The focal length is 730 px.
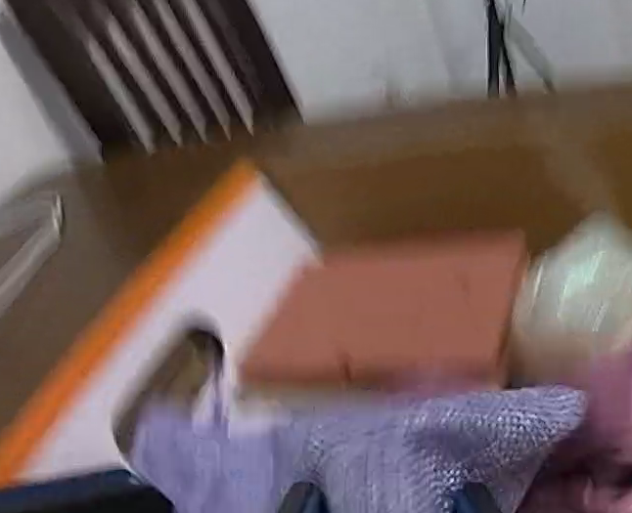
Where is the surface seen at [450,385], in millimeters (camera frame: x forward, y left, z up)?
(231, -44, -42)

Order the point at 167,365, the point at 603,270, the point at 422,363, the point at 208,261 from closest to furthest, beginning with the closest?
the point at 603,270, the point at 422,363, the point at 167,365, the point at 208,261

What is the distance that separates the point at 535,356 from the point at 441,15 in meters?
1.769

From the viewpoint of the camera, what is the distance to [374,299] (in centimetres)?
28.1

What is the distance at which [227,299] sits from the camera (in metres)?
0.302

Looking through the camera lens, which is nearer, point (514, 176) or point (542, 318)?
point (542, 318)

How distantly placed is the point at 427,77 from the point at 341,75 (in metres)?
0.435

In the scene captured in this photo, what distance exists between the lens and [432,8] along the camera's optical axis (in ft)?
5.968

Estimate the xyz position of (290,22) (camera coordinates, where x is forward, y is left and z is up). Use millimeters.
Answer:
(1279, 53, 426)

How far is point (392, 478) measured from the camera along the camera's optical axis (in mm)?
131

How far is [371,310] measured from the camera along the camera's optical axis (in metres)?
0.275

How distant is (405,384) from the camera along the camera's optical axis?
0.239 meters

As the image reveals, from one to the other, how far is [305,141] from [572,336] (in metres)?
0.367

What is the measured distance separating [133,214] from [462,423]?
450 mm

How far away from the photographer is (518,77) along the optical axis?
68.09 inches

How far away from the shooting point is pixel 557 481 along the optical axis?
167mm

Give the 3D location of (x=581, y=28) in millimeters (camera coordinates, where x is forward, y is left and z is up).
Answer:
(1693, -655, 591)

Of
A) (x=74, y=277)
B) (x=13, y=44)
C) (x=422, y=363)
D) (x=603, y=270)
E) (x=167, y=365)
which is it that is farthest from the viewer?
(x=13, y=44)

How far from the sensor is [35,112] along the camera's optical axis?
802 mm

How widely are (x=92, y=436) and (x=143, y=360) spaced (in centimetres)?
3.7

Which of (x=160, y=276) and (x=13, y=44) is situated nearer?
(x=160, y=276)

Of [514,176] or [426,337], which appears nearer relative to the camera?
[426,337]

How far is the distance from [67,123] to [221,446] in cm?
75.9
